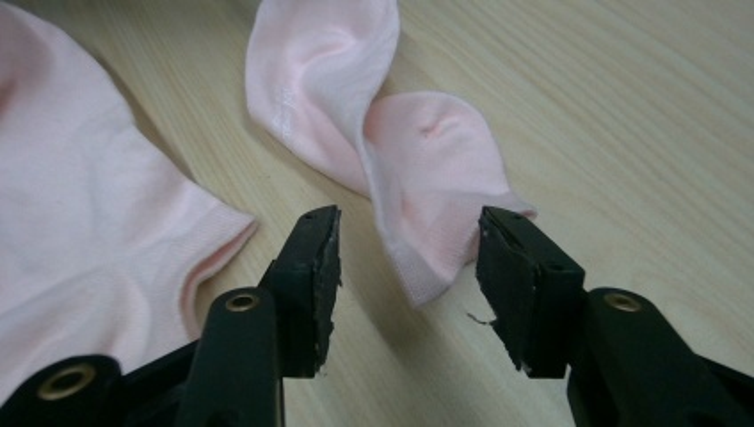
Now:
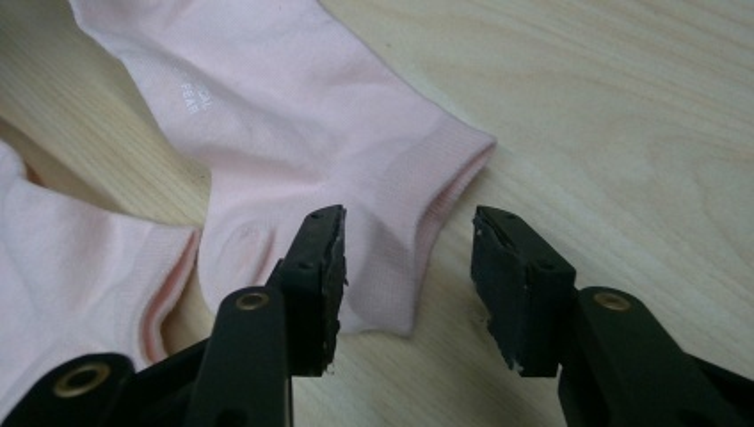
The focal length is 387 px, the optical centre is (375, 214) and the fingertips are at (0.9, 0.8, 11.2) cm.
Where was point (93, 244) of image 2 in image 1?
[163, 198]
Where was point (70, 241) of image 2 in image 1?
[148, 189]
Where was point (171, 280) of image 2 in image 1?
[221, 252]
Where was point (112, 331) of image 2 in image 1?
[153, 275]
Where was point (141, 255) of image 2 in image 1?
[201, 222]
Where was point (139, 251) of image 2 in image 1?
[200, 219]
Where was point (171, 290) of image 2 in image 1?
[218, 261]
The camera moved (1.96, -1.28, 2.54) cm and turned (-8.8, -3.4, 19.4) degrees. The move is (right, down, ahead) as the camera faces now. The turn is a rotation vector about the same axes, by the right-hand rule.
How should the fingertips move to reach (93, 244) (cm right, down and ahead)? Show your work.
In image 1: (163, 198)
Lens distortion: small
Corrected for the turn = (163, 198) rotated by (8.8, 3.4, -19.4) degrees = (187, 207)
Parallax in x = 187 - 93 = 94 px
Pixels from centre = 187 - 375 = -188 px
Depth = (focal length * move right - pixels from centre * move ahead) / parallax = (387 * 1.96 - (-188) * 2.54) / 94 = (758.52 - (-477.52)) / 94 = 1236.04 / 94 = 13.1 cm
Right of the camera = (x - centre x) * depth / focal length = (93 - 375) * 13.1 / 387 = -9.5 cm
Down from the camera = (y - centre y) * depth / focal length = (244 - 214) * 13.1 / 387 = 1.0 cm
Offset = (right, down, depth) - fingertips = (-9.5, 1.0, 13.1) - (0.9, 0.8, 11.2) = (-10.4, 0.2, 1.9) cm
Is that point where the fingertips would close? no
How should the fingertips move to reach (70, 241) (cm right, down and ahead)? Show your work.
In image 1: (148, 189)
Lens distortion: small
Corrected for the turn = (148, 189) rotated by (8.8, 3.4, -19.4) degrees = (171, 203)
Parallax in x = 171 - 70 = 101 px
Pixels from centre = 171 - 375 = -204 px
Depth = (focal length * move right - pixels from centre * move ahead) / parallax = (387 * 1.96 - (-204) * 2.54) / 101 = (758.52 - (-518.16)) / 101 = 1276.68 / 101 = 12.6 cm
Right of the camera = (x - centre x) * depth / focal length = (70 - 375) * 12.6 / 387 = -9.9 cm
Down from the camera = (y - centre y) * depth / focal length = (241 - 214) * 12.6 / 387 = 0.9 cm
Offset = (right, down, depth) - fingertips = (-9.9, 0.9, 12.6) - (0.9, 0.8, 11.2) = (-10.8, 0.1, 1.4) cm
Is that point where the fingertips would close? no
